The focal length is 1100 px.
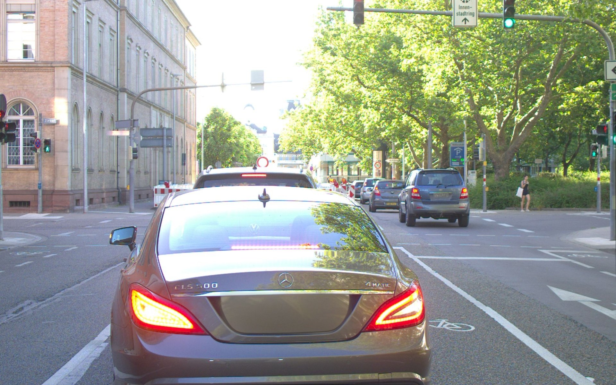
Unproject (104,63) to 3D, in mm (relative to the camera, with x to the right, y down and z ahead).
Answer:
(-9164, -5665, 50066)

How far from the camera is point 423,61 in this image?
56.6 metres

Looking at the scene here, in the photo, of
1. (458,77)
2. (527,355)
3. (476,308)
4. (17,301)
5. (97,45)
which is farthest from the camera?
(458,77)

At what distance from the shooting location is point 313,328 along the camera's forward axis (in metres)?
5.66

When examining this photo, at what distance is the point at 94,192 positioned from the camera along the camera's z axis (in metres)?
47.4

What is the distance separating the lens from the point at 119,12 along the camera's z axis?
54040 millimetres

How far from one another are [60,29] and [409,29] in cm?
1920

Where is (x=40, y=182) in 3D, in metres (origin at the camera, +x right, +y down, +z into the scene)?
(-10.71, -0.24, 44.39)

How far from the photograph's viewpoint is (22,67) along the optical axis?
1743 inches

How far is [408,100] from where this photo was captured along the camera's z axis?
230 ft

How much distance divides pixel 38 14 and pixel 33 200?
7.52 meters

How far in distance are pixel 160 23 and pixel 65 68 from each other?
23.0 meters

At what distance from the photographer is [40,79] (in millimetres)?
44328

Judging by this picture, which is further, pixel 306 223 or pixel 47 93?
pixel 47 93

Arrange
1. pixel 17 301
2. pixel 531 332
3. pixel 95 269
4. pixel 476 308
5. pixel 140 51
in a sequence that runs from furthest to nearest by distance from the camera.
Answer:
pixel 140 51, pixel 95 269, pixel 17 301, pixel 476 308, pixel 531 332

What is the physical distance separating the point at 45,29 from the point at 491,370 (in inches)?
1523

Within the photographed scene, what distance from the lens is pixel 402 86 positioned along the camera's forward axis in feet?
216

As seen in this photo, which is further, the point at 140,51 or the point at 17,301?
the point at 140,51

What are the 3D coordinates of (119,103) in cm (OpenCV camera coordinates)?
(-918, -418, 5405)

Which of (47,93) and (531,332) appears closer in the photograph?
(531,332)

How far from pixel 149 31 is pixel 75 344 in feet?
176

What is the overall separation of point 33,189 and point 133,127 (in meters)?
12.9

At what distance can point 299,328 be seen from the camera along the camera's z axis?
19.0ft
